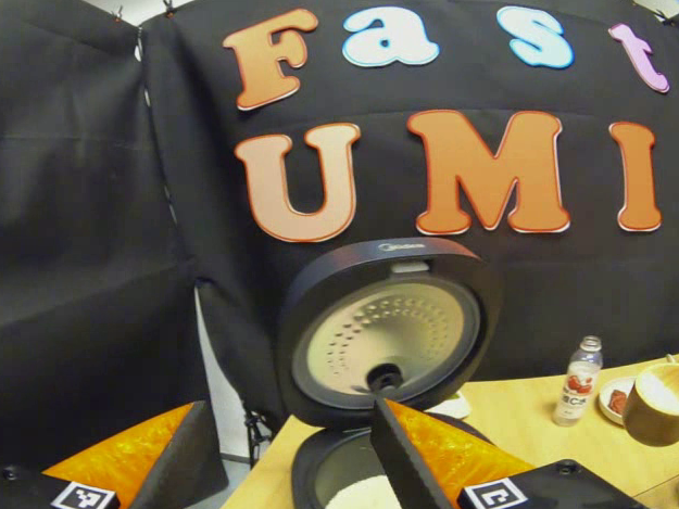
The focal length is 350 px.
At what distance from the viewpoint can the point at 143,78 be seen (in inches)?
34.79

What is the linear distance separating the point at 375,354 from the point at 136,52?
126.5cm

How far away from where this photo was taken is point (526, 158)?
68.2 cm

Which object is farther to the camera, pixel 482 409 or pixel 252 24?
pixel 252 24

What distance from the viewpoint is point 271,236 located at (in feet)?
3.006

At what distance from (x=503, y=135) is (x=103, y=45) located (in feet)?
3.760

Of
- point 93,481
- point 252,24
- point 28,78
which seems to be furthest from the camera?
point 252,24

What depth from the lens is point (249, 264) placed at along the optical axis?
100.4 centimetres

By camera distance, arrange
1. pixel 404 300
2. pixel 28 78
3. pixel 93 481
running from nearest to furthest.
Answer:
pixel 93 481, pixel 404 300, pixel 28 78

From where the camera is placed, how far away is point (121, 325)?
26.55 inches

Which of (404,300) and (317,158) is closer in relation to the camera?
(404,300)

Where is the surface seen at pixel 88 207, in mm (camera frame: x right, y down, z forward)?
(-560, -128, 629)

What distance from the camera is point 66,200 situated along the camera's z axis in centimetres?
56.4

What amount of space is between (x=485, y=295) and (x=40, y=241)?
0.736 meters

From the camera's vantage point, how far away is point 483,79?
685mm

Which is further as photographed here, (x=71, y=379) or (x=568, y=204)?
(x=568, y=204)

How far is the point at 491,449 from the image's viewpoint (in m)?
0.094

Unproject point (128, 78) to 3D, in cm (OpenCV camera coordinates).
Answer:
(-62.7, -64.5, 80.8)

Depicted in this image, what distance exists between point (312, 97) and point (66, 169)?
2.078ft

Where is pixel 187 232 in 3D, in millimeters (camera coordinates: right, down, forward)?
(-450, -77, 961)

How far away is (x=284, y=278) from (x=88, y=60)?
0.933m

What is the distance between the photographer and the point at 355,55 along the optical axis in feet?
2.512

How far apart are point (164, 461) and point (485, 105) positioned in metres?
0.871
